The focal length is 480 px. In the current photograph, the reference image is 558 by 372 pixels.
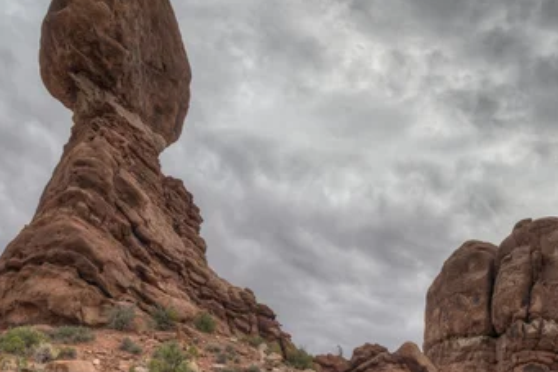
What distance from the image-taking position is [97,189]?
24.9m

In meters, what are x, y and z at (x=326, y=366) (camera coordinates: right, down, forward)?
(2.99, 11.28, 28.81)

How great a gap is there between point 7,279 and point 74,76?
12.5 metres

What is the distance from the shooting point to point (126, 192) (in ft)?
87.5

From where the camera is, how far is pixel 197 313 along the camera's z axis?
77.9ft

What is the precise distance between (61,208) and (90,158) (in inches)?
129

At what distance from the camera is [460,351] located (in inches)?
1438

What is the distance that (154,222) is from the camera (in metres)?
27.7

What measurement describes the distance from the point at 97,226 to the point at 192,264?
6.13m

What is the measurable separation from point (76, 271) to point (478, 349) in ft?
97.8

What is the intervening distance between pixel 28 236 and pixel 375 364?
1955cm

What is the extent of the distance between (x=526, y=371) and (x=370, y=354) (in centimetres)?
1216

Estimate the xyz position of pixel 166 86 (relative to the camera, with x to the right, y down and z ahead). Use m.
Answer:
(-7.68, -6.82, 36.08)

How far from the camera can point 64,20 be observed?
93.3 feet

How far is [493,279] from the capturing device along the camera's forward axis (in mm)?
38463

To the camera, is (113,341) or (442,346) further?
(442,346)

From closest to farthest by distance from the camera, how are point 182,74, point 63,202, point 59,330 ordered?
point 59,330 → point 63,202 → point 182,74

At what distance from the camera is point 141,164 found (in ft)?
97.9

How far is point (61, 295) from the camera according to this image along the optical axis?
19.6 meters

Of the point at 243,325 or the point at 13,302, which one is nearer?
the point at 13,302

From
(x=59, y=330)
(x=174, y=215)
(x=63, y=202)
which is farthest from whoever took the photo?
(x=174, y=215)

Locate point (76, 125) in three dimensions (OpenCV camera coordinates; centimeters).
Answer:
(-1126, -324, 2954)
